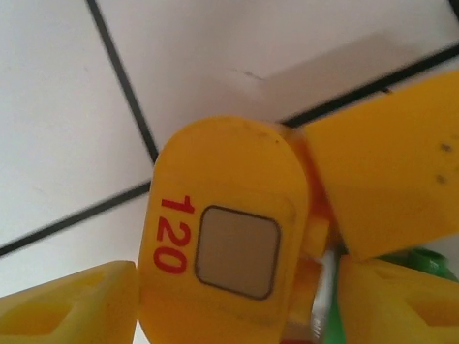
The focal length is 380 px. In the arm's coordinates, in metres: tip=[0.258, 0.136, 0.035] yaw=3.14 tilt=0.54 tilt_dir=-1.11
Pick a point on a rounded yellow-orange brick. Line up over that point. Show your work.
Rounded yellow-orange brick: at (219, 232)
Where the gripper would land: (236, 279)
Offset right in the image ≈ -0.002 m
Offset up in the image ≈ 0.013 m
Image right, in the arm's axes = (cos(yaw), sin(yaw)) = (cos(3.14), sin(3.14)) = (-1.000, 0.002)
Image up, in the arm's axes = (-sin(yaw), cos(yaw)) = (-0.002, -1.000)
Move = offset right · image right + offset up · image up = -0.002 · (-1.000, 0.002) + 0.013 · (-0.002, -1.000) = (0.002, -0.013) m
Target = tip + move = (0.258, 0.136) + (0.002, -0.013) = (0.260, 0.123) m
Length of the move = √(0.002² + (-0.013)²) = 0.013 m
Already lined up (within 0.02 m)? 0.013 < 0.02, so yes
